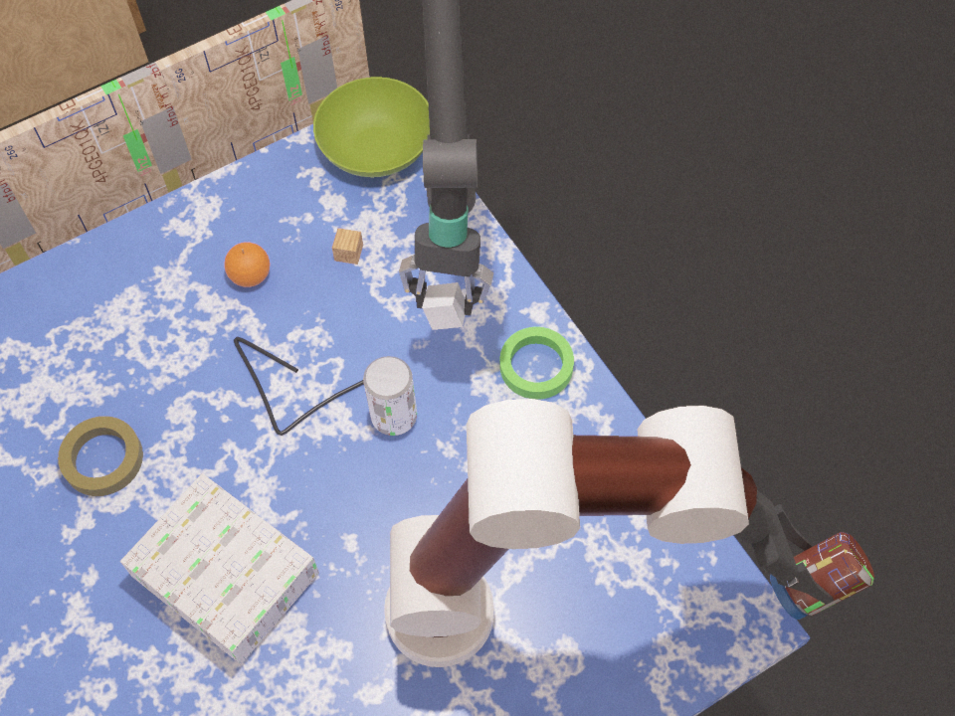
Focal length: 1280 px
Input: Distance of the jar at (x=830, y=572) from the lens? [metres] Round it.
Output: 1.6
Input: Check: the can at (x=390, y=395) nearer than 3 m to camera?
Output: Yep.
Input: Distance from camera to the spot at (x=326, y=137) minus distance to the spot at (x=543, y=600): what is it? [metres] Round it.
Output: 0.3
Input: depth of the bowl at (x=372, y=126)
[metres] Round it.
Output: 2.1
Input: Work out how much farther the spot at (x=629, y=152) lies from the camera than the spot at (x=713, y=509) does. [metres] Round it.
Output: 1.8
Input: camera to the spot at (x=755, y=474) distance pls
[metres] Round it.
Output: 2.7
Input: Between the spot at (x=458, y=262) and the spot at (x=888, y=702), which is nearer the lens?
Output: spot at (x=458, y=262)
Input: The can at (x=390, y=395) to the bowl at (x=372, y=126), how far? [metres] Round it.
Output: 0.6
